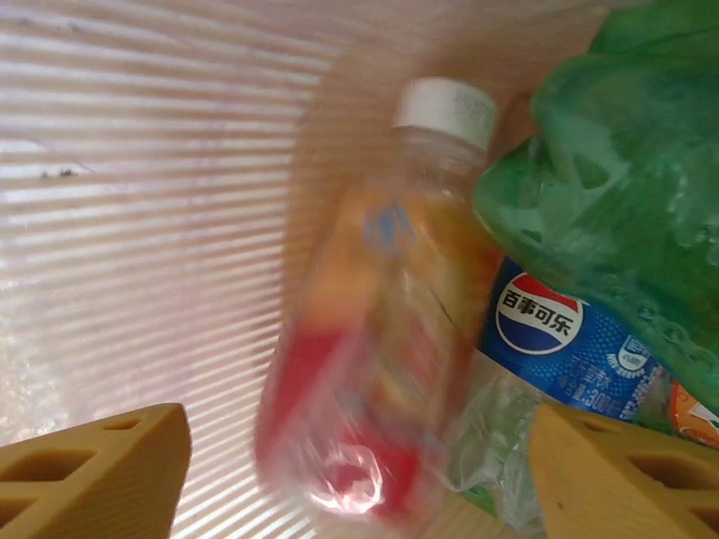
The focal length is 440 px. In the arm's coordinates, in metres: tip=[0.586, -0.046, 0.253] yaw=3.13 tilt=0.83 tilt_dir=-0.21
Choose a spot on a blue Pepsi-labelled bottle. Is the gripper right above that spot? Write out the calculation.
Blue Pepsi-labelled bottle: at (556, 337)
Going straight down, the gripper lands at: (526, 326)
Gap right in the image ≈ 0.009 m
Gap up in the image ≈ -0.001 m
Image right, in the arm's axes = (cos(yaw), sin(yaw)) = (cos(3.13), sin(3.13)) = (-1.000, 0.012)
Image up, in the arm's axes = (-sin(yaw), cos(yaw)) = (-0.012, -1.000)
Move = gap right * image right + gap up * image up = 0.009 * (-1.000, 0.012) + (-0.001) * (-0.012, -1.000) = (-0.009, 0.001) m
Target = tip + move = (0.586, -0.046) + (-0.009, 0.001) = (0.577, -0.045) m
Length of the move = sqrt((-0.009)^2 + 0.001^2) = 0.009 m
Lined up (within 0.02 m)? 0.009 < 0.02, so yes
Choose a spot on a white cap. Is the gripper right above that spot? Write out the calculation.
White cap: at (447, 110)
Going straight down, the gripper lands at: (526, 326)
Gap right in the image ≈ -0.023 m
Gap up in the image ≈ 0.064 m
Image right, in the arm's axes = (cos(yaw), sin(yaw)) = (cos(3.13), sin(3.13)) = (-1.000, 0.012)
Image up, in the arm's axes = (-sin(yaw), cos(yaw)) = (-0.012, -1.000)
Move = gap right * image right + gap up * image up = -0.023 * (-1.000, 0.012) + 0.064 * (-0.012, -1.000) = (0.022, -0.064) m
Target = tip + move = (0.586, -0.046) + (0.022, -0.064) = (0.608, -0.110) m
Length of the move = sqrt(0.022^2 + (-0.064)^2) = 0.068 m
Lined up (within 0.02 m)? 0.068 >= 0.02, so no
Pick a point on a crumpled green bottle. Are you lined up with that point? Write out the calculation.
Crumpled green bottle: at (618, 168)
Going straight down, the gripper lands at: (526, 326)
Gap right in the image ≈ 0.027 m
Gap up in the image ≈ 0.052 m
Image right, in the arm's axes = (cos(yaw), sin(yaw)) = (cos(3.13), sin(3.13)) = (-1.000, 0.012)
Image up, in the arm's axes = (-sin(yaw), cos(yaw)) = (-0.012, -1.000)
Move = gap right * image right + gap up * image up = 0.027 * (-1.000, 0.012) + 0.052 * (-0.012, -1.000) = (-0.028, -0.052) m
Target = tip + move = (0.586, -0.046) + (-0.028, -0.052) = (0.558, -0.098) m
Length of the move = sqrt((-0.028)^2 + (-0.052)^2) = 0.059 m
Lined up (within 0.02 m)? 0.059 >= 0.02, so no
